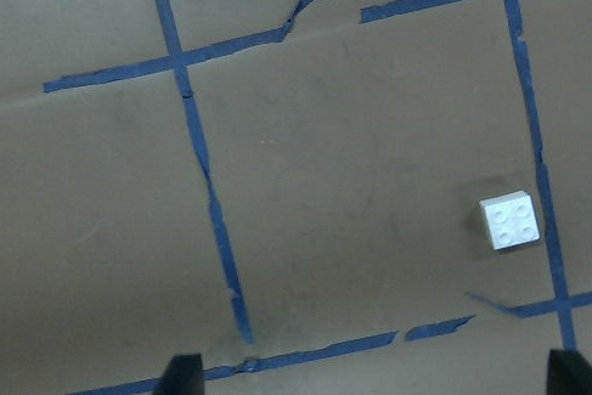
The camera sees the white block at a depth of 15 in.
